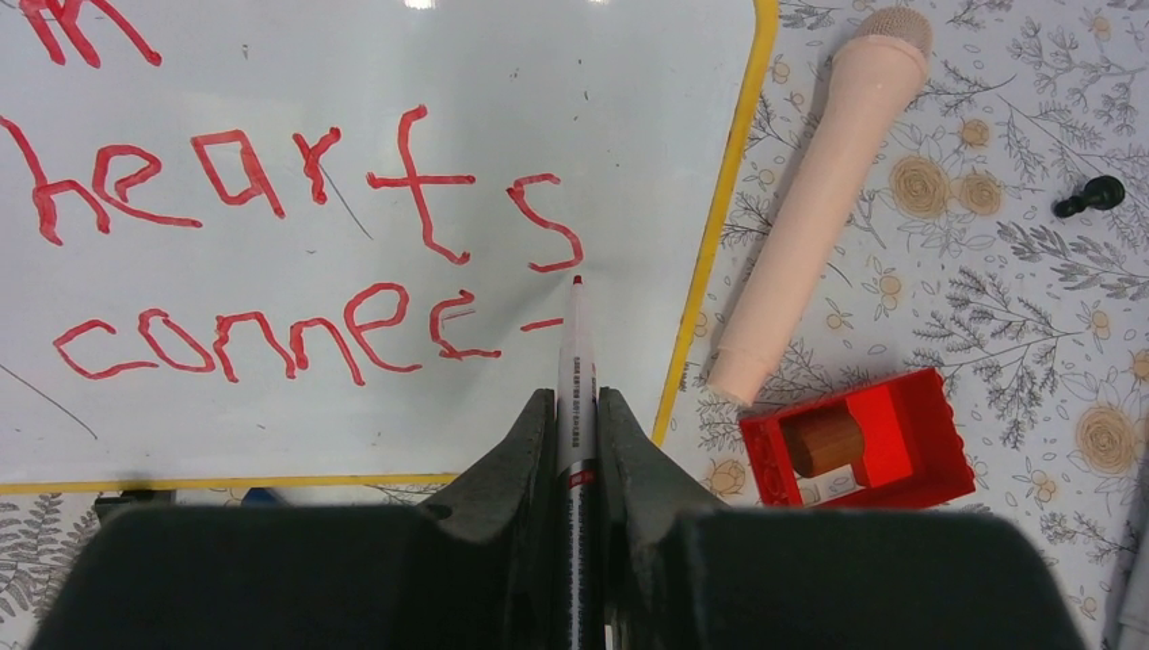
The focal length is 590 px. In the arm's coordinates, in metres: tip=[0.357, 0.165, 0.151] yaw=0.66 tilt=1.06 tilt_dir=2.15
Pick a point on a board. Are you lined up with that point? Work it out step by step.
Board: pixel (321, 183)
Going straight down, the gripper lands at: (576, 403)
Offset right in the picture ≈ -0.072 m
Offset up in the picture ≈ 0.064 m
Picture right, in the arm's axes = (cos(yaw), sin(yaw)) = (cos(0.66), sin(0.66)) = (0.790, 0.613)
Picture up, in the arm's axes = (-sin(yaw), cos(yaw)) = (-0.613, 0.790)
Move = offset right × picture right + offset up × picture up = -0.072 × (0.790, 0.613) + 0.064 × (-0.613, 0.790) = (-0.096, 0.006) m
Target = tip + move = (0.357, 0.165) + (-0.096, 0.006) = (0.261, 0.171) m
Distance to move = √((-0.096)² + 0.006²) = 0.096 m
Lined up (within 0.02 m)? 0.096 ≥ 0.02, so no
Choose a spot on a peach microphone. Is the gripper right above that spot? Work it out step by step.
Peach microphone: pixel (880, 61)
Going straight down, the gripper lands at: (576, 403)
Offset right in the picture ≈ 0.175 m
Offset up in the picture ≈ 0.185 m
Picture right, in the arm's axes = (cos(yaw), sin(yaw)) = (cos(0.66), sin(0.66)) = (0.790, 0.613)
Picture up, in the arm's axes = (-sin(yaw), cos(yaw)) = (-0.613, 0.790)
Move = offset right × picture right + offset up × picture up = 0.175 × (0.790, 0.613) + 0.185 × (-0.613, 0.790) = (0.025, 0.253) m
Target = tip + move = (0.357, 0.165) + (0.025, 0.253) = (0.382, 0.418) m
Distance to move = √(0.025² + 0.253²) = 0.254 m
Lined up (within 0.02 m)? 0.254 ≥ 0.02, so no
